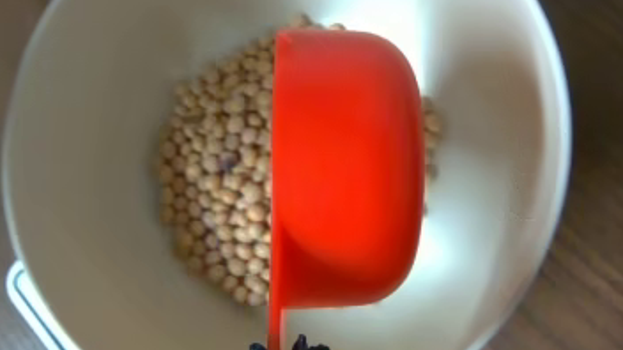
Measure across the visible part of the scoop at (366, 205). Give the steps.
Actual span ≈ 2.7 cm
Opposite edges: (272, 204), (422, 207)
Span in pixels = sqrt((422 - 272)^2 + (207 - 204)^2) = 150 px
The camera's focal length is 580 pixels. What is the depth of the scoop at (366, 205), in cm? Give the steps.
Distance = focal length * actual span / span in pixels = 580 * 2.7 / 150 = 10.4 cm
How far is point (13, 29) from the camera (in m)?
0.319
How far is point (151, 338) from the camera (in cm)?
18.9
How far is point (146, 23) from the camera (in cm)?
21.0
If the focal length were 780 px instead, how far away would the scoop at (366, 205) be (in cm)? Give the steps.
Distance = focal length * actual span / span in pixels = 780 * 2.7 / 150 = 14.0 cm
